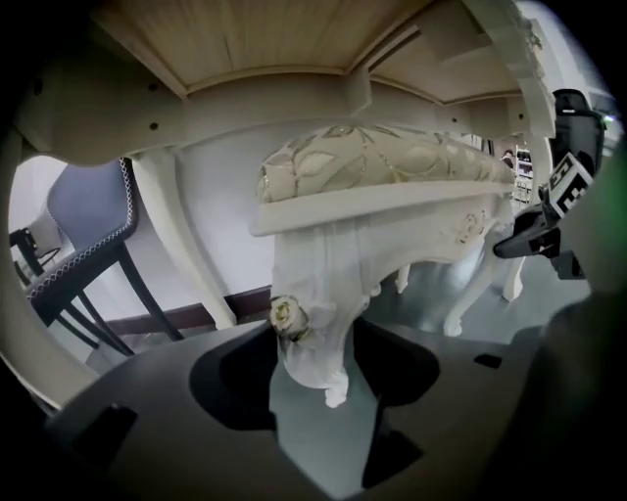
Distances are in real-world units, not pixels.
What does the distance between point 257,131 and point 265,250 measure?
34.1 centimetres

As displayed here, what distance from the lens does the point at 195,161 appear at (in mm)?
277

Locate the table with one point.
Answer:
(245, 44)

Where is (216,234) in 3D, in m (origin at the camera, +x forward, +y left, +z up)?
(0.395, 0.299, 0.050)

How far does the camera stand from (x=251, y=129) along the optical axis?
0.919 ft

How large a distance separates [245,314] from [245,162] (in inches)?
21.66

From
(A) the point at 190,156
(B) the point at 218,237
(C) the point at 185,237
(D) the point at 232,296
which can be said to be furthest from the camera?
(D) the point at 232,296

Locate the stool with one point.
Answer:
(381, 170)

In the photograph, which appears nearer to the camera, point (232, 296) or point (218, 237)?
point (218, 237)

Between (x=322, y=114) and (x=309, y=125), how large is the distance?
1.77 inches

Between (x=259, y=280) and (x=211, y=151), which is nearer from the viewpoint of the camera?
(x=211, y=151)

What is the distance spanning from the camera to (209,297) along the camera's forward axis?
0.397 m

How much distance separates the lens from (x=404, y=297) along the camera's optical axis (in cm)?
47.3

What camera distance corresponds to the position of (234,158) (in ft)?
1.020

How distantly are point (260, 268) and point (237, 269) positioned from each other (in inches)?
3.08

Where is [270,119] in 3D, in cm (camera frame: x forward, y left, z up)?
(26.9, 10.4, 30.4)

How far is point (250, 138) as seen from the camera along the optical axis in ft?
0.976

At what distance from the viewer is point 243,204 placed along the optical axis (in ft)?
1.253

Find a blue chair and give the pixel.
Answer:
(88, 210)

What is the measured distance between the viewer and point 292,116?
11.00 inches
